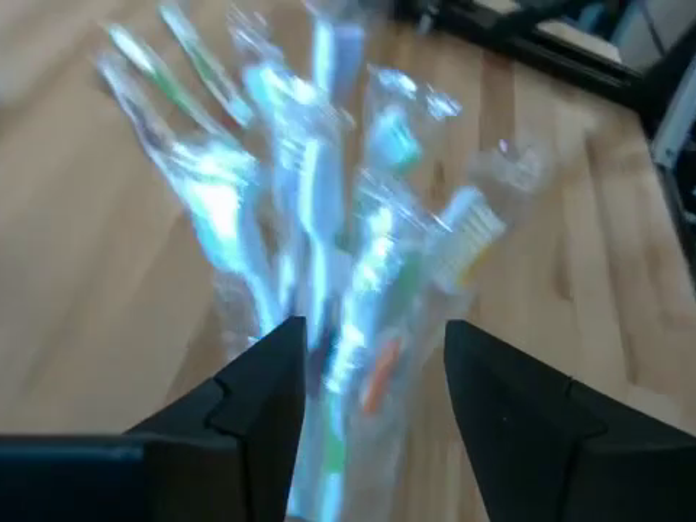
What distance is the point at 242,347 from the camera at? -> 11.3 in
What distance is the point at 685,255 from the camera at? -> 19.0 in
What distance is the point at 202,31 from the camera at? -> 18.1 in
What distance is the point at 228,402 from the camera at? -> 2.6 in
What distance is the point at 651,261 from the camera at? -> 18.2 in
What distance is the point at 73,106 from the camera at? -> 14.0 in
